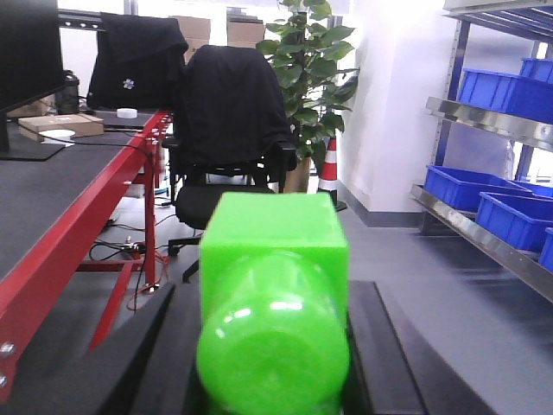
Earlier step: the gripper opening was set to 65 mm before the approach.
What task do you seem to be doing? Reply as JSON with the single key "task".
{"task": "handling green objects with the gripper"}
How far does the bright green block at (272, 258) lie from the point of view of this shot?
approx. 0.3 feet
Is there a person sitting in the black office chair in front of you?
No, it's empty.
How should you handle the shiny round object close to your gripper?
Grip it gently around its middle so that its smooth, rounded surface doesn't slip out.
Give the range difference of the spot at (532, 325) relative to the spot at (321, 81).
approx. -2.9 feet
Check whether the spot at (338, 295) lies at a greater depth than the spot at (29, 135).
no
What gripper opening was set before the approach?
65 mm
